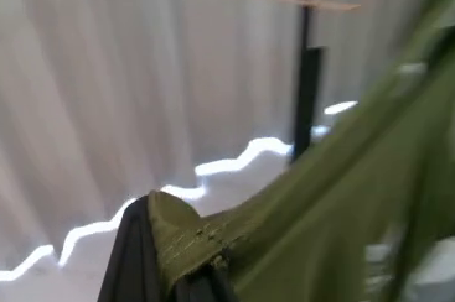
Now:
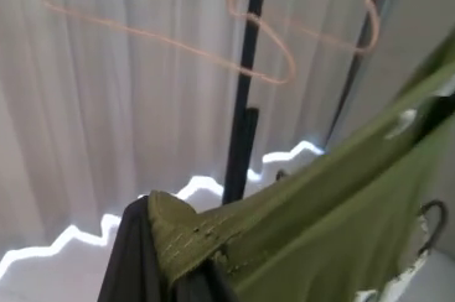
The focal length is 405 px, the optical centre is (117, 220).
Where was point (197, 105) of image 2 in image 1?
[251, 61]
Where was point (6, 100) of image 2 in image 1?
[57, 82]
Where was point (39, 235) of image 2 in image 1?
[99, 211]
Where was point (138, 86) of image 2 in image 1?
[186, 48]
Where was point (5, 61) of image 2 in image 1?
[51, 42]
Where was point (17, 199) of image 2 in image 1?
[77, 180]
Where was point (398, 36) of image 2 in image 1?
out of view
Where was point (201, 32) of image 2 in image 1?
out of view
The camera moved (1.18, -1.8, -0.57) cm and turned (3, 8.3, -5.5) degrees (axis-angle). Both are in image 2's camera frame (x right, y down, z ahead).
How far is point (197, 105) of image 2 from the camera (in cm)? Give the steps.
Same point in image 1: (251, 61)
Lens distortion: small
Without the rotation = (251, 61) rotated by (-3, -8.3, 5.5) degrees = (199, 100)
Parallax in y = 100 - 105 = -5 px, too small to triangulate
Depth by eye ≈ 150.1 cm
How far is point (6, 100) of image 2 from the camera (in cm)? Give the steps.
Same point in image 1: (57, 82)
Lens distortion: small
Without the rotation = (57, 82) rotated by (-3, -8.3, 5.5) degrees = (10, 94)
Parallax in y = 94 - 100 = -6 px, too small to triangulate
Depth by eye ≈ 117.3 cm
